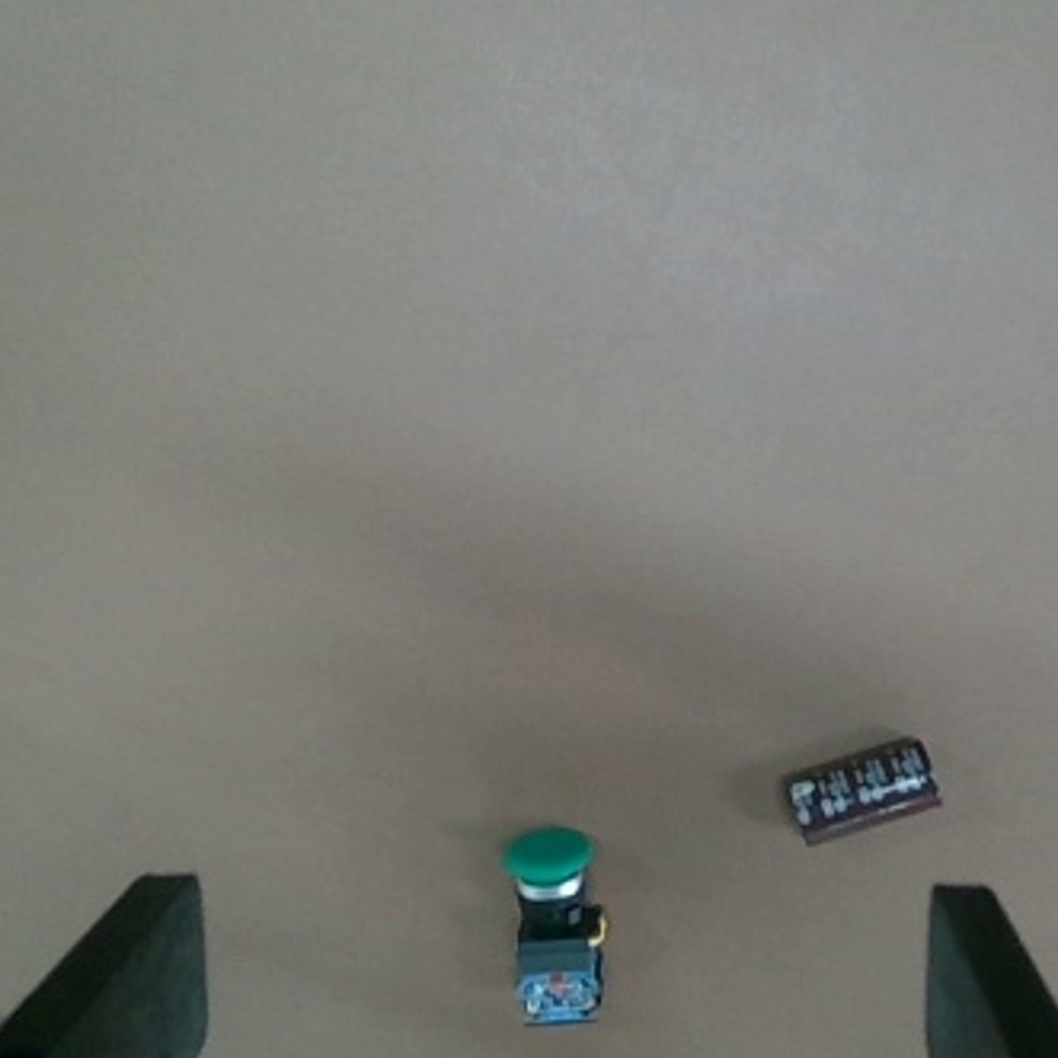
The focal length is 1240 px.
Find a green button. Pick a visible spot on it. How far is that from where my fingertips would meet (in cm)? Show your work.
Where the fingertips would meet: at (578, 915), depth ≈ 16.4 cm
Green button: at (541, 858), depth ≈ 53.2 cm
Forward = object depth − fingertip depth = 53.2 − 16.4 = 36.8 cm
Right of the fingertips ≈ -4.0 cm
Down from the fingertips ≈ 10.9 cm
Straight-line distance = √(forward² + right² + down²) = √(36.8² + (-4.0)² + 10.9²) = 38.6 cm
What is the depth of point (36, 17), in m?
0.522
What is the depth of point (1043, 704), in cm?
54.4
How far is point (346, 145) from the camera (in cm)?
52.5
